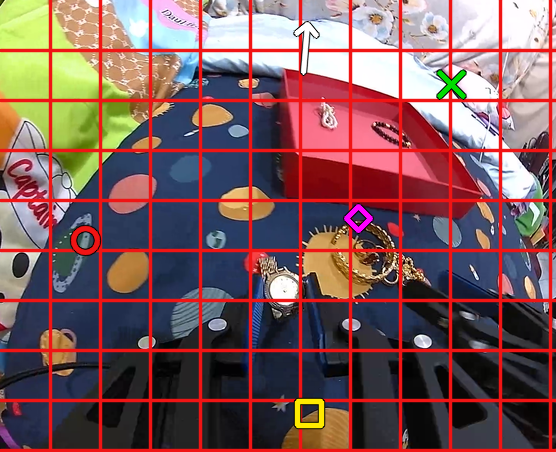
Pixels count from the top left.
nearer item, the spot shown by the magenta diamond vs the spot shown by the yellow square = the spot shown by the yellow square
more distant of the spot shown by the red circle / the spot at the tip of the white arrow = the spot at the tip of the white arrow
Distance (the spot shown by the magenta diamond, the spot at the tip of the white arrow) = 107 centimetres
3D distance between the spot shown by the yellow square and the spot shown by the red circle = 21 centimetres
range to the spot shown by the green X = 79 centimetres
